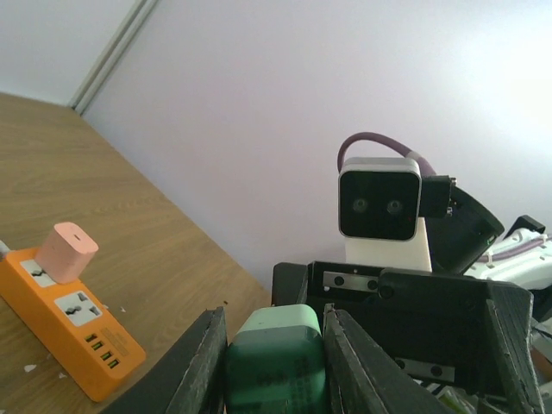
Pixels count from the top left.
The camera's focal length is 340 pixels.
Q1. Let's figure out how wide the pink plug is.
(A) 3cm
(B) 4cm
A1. (B)

